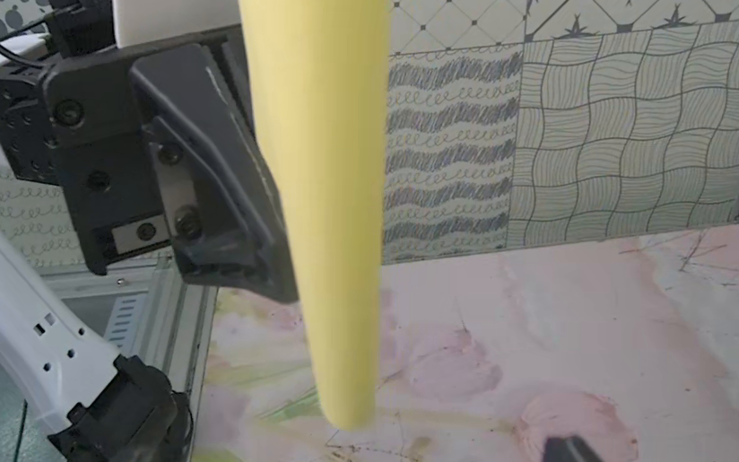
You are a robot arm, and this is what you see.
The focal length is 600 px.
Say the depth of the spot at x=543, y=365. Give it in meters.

~0.684 m.

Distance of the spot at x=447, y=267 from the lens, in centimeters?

~79.6 cm.

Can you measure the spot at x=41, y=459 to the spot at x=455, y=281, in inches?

~19.0 in.

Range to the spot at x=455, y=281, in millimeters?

~778 mm.

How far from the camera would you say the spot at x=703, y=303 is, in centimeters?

~73.1 cm.

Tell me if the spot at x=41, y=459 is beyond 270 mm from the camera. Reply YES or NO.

YES.

